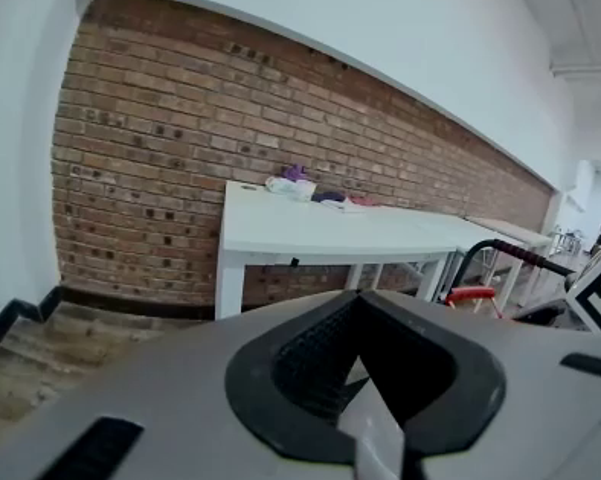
### Which has the larger depth value, the spot at (403, 284) or the spot at (415, 93)? Reply in plain English.
The spot at (403, 284) lies farther out.

### Given the spot at (264, 189) and the spot at (432, 284), return the one farther from the camera. Reply in plain English.
My answer is the spot at (264, 189).

### depth from camera for the spot at (307, 154)
Answer in centimeters. Reply in plain English.
I'd say 104.6 cm.

### Please report the distance between the lens and the spot at (368, 86). Answer in centimeters. Reply in plain English.
Looks like 96.5 cm.

### Does the spot at (514, 89) sit beyond the 300 cm mark from the camera?
nope

### dist the spot at (368, 86) to the spot at (415, 93)? Answer in centimeters. Reply in plain English.
Roughly 26.8 cm in a straight line.

